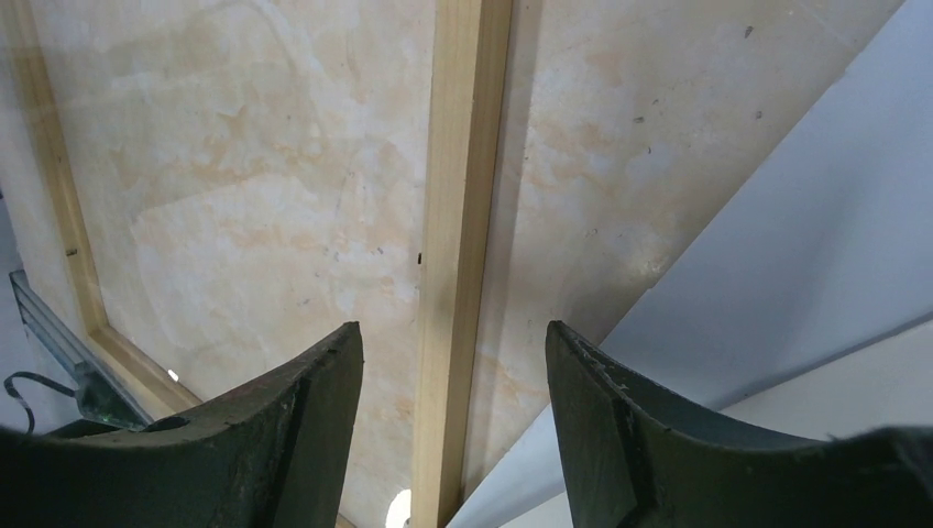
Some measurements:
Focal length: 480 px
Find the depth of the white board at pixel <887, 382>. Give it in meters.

0.104 m

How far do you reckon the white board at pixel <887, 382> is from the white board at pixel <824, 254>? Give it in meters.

0.031 m

